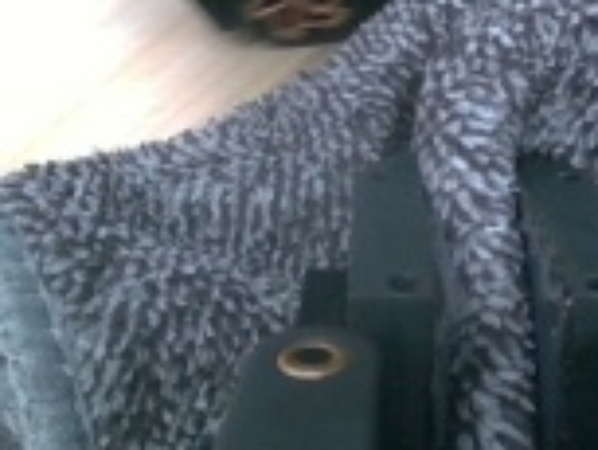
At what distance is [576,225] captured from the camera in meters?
0.08

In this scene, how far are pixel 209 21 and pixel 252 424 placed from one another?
0.339 feet

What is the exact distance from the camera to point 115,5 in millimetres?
156

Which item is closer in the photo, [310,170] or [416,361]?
[416,361]

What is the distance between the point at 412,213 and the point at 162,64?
80 mm

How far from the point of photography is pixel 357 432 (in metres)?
0.06

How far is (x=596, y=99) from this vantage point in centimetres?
9.0

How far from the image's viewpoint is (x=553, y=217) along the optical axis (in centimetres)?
8.0

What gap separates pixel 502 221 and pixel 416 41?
31 mm

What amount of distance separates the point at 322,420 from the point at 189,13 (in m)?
0.11

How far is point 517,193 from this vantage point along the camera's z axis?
86 millimetres

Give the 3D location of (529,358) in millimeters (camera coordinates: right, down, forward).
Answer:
(22, 13, 79)

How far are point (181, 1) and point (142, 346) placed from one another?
0.294 feet

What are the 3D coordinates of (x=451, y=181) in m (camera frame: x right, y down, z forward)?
(0.016, -0.004, 0.086)

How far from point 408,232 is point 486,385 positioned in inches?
0.63

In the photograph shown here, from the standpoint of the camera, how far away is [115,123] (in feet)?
0.48

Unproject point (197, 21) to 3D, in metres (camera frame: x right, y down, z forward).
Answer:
(-0.018, -0.036, 0.153)

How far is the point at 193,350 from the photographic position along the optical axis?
0.08 m

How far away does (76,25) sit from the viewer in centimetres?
15.5
